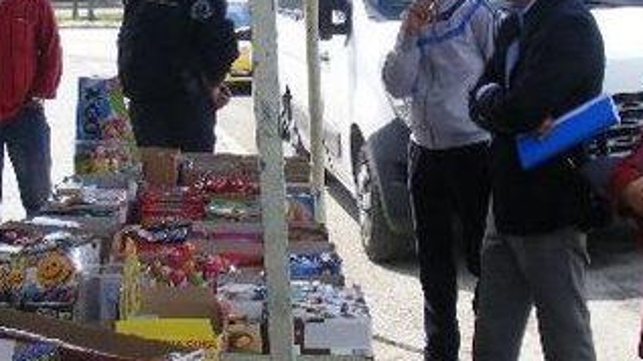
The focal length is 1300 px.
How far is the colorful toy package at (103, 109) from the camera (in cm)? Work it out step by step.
Edge pixels: (99, 76), (99, 141)
Real size ≈ 30.3 cm
Size in pixels = 141 - 76 = 65 px
Distance from the camera = focal length * real size / size in pixels = 1300 * 30.3 / 65 = 606.0 cm
